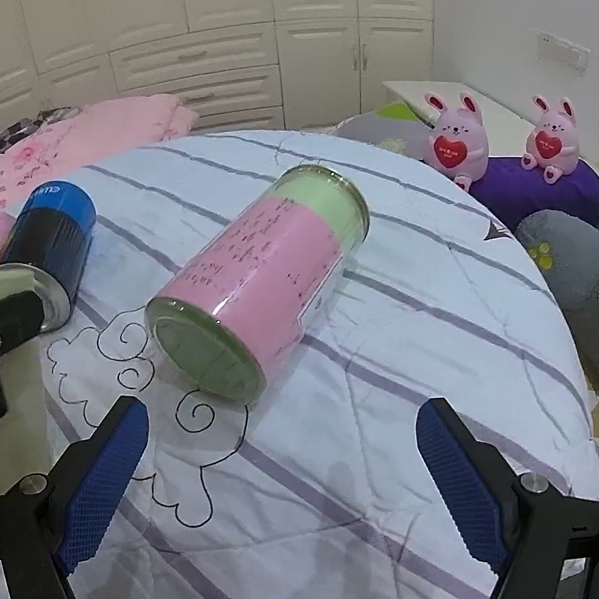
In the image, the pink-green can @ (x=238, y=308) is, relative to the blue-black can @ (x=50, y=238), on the right.
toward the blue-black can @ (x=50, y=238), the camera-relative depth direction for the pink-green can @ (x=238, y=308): farther
